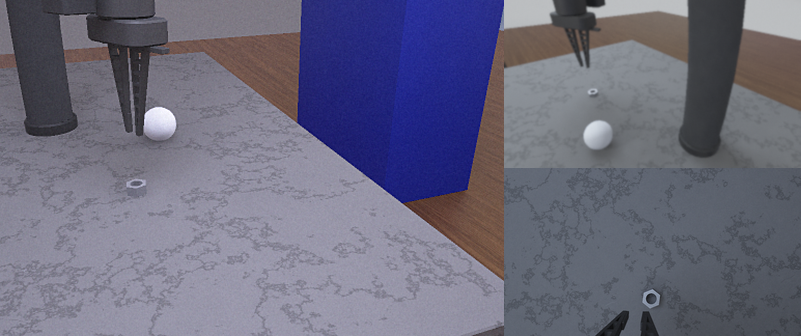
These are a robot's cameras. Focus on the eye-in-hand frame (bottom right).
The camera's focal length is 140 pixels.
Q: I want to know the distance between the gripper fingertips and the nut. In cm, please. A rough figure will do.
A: 8 centimetres
